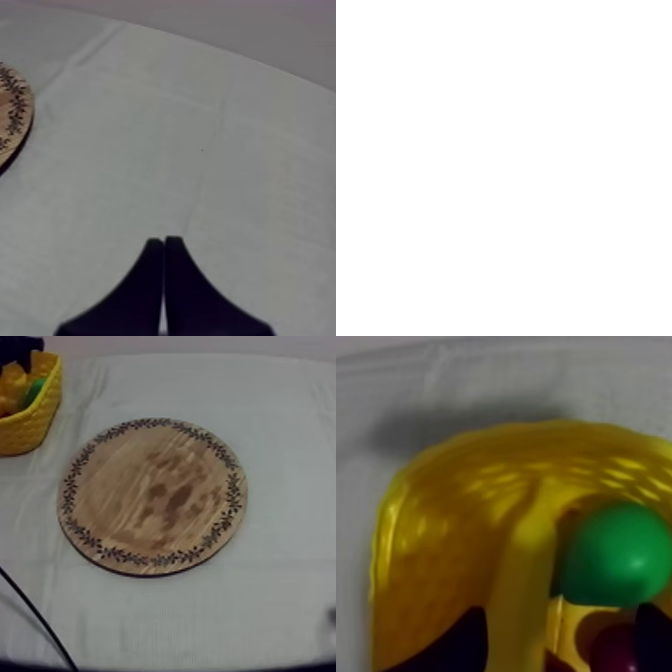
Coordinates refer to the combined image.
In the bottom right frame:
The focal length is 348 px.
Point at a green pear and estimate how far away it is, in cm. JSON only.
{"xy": [619, 555], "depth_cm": 20.4}
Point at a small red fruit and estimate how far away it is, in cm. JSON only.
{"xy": [615, 651], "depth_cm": 21.8}
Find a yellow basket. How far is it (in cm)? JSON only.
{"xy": [432, 533], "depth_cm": 20.4}
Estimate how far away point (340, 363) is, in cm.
30.1
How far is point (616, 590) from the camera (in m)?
0.207
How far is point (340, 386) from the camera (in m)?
0.299
